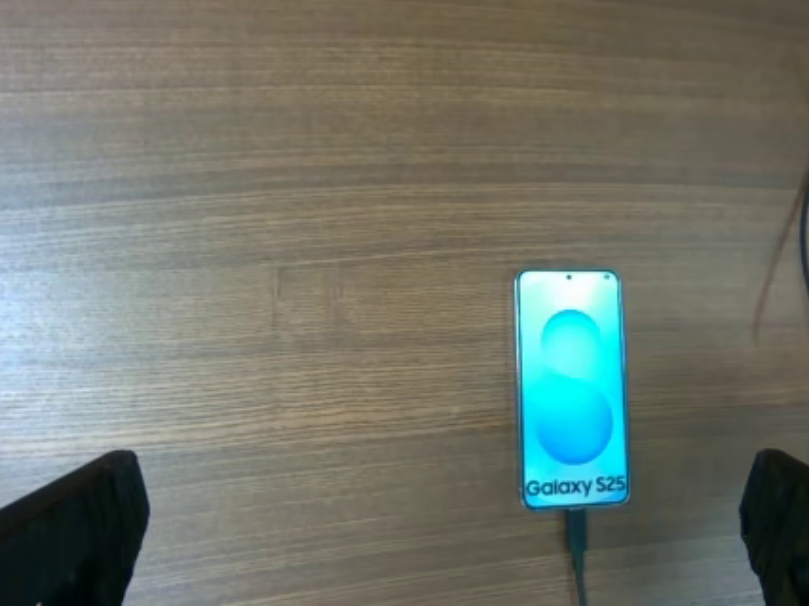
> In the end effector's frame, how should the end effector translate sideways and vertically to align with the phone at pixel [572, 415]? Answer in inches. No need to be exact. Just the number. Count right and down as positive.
3, 7
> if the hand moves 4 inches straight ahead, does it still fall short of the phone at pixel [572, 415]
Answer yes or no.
Yes.
